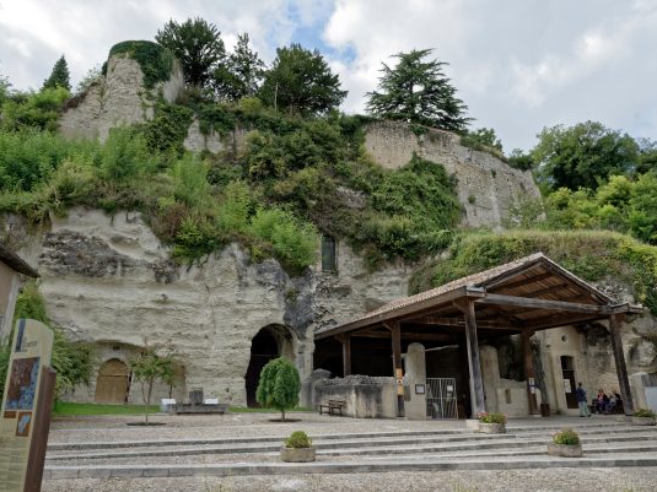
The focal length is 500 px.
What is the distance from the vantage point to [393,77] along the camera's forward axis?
40.6 m

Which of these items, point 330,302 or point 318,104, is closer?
point 330,302

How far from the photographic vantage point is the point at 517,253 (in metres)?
22.1

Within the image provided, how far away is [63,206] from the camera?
19010 millimetres

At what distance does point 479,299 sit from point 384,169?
2091 cm

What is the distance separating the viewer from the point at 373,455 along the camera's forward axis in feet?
28.5

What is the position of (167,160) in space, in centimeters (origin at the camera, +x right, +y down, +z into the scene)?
(-890, -475, 2772)

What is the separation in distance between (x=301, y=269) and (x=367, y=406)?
7.97m

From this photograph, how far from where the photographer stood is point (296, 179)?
1087 inches

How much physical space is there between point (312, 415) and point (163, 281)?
7.78 meters

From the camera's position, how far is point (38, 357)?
4.28 meters

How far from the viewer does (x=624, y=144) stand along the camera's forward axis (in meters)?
41.6

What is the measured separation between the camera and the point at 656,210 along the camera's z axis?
32642 mm

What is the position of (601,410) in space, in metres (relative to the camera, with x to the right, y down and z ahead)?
(10.41, 6.29, 19.21)

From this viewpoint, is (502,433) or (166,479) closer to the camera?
(166,479)

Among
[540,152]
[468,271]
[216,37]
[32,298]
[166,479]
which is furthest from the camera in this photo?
[540,152]

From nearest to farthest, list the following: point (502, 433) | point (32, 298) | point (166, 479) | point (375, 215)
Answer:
point (166, 479), point (502, 433), point (32, 298), point (375, 215)

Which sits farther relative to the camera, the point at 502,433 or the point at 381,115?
the point at 381,115

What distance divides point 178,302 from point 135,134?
12905 mm

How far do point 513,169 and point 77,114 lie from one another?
30976 mm

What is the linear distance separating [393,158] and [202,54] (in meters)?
15.4

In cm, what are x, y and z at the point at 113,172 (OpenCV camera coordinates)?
(-922, -316, 2150)

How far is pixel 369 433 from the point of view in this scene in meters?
10.0
